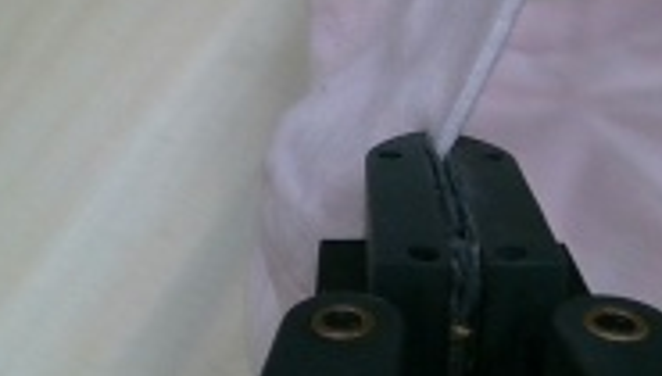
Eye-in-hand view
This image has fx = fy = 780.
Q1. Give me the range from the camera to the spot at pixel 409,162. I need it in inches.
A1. 4.3 inches

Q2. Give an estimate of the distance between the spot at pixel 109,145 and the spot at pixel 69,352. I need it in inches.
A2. 2.4 inches

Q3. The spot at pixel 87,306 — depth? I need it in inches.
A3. 8.4 inches

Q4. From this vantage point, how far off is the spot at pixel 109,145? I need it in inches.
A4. 9.2 inches

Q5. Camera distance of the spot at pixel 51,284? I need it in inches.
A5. 8.5 inches

